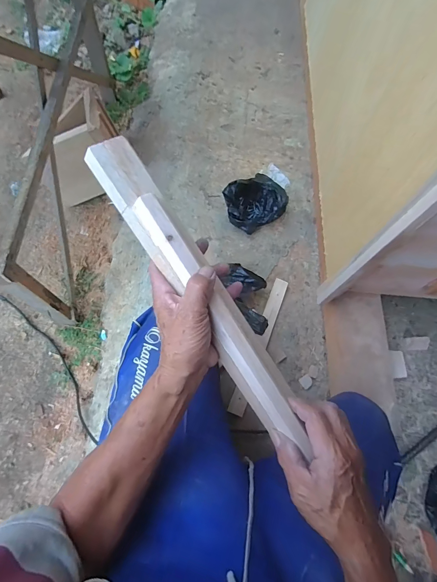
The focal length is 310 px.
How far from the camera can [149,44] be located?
1.28m

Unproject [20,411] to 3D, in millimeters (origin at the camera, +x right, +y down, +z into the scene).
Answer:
(-487, 297, 757)

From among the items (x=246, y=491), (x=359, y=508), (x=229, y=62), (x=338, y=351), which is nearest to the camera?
(x=359, y=508)

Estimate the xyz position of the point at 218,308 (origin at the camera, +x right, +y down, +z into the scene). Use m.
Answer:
(0.000, 0.019, 0.331)

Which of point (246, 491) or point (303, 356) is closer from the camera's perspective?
point (246, 491)

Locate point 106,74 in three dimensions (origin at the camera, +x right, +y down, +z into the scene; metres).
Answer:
(-0.380, -0.735, 1.043)

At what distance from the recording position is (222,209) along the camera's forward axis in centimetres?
89.4

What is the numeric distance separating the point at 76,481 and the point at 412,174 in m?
0.59

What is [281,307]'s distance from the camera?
79.0 cm

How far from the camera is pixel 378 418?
539mm

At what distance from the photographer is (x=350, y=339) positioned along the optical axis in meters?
0.70

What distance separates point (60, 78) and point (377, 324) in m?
0.91

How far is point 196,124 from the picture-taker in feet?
3.30

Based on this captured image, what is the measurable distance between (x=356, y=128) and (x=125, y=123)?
2.610ft

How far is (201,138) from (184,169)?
134 mm

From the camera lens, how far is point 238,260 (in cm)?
83.2

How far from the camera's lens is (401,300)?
2.710 ft

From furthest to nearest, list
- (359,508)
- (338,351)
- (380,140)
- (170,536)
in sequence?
(338,351)
(380,140)
(170,536)
(359,508)

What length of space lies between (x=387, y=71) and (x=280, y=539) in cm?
78.3

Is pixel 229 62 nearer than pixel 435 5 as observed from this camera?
No

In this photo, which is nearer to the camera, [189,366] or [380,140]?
[189,366]

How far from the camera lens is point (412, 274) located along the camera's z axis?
64.7cm

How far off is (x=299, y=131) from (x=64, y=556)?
3.812ft
